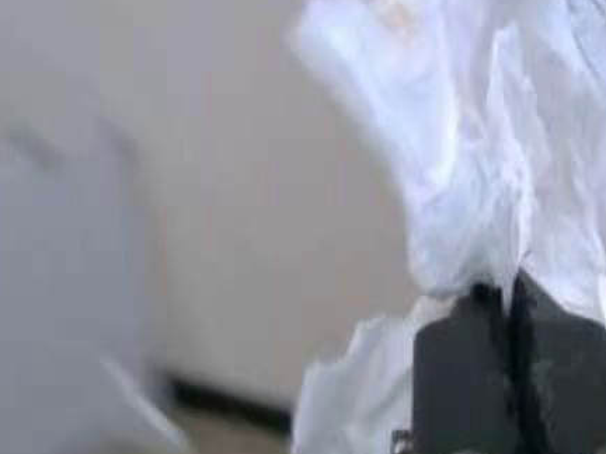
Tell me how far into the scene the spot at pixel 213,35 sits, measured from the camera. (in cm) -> That's 112.7cm.
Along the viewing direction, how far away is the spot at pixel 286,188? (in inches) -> The depth is 43.8in.
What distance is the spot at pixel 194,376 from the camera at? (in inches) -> Maybe 52.4in.
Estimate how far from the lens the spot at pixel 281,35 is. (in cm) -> I'd say 105.0cm.
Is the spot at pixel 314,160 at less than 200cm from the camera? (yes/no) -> Yes
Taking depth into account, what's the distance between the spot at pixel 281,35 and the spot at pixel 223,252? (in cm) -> Somewhere around 31.3cm.
